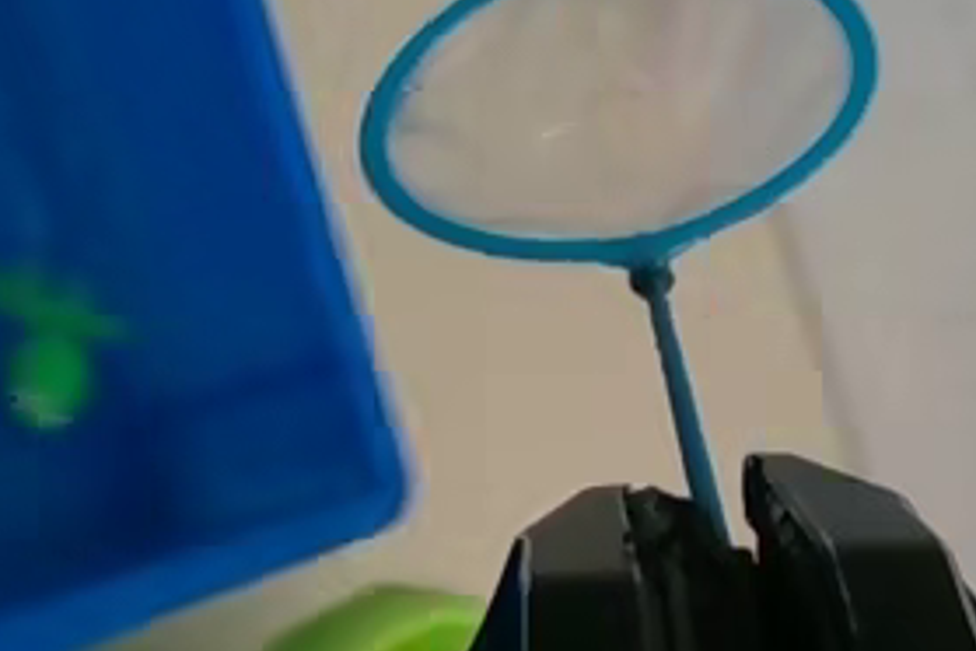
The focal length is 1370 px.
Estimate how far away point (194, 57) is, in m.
0.283
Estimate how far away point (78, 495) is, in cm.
29.7
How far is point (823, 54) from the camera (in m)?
0.187
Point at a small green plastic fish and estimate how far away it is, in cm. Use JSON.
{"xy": [50, 369], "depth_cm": 29.7}
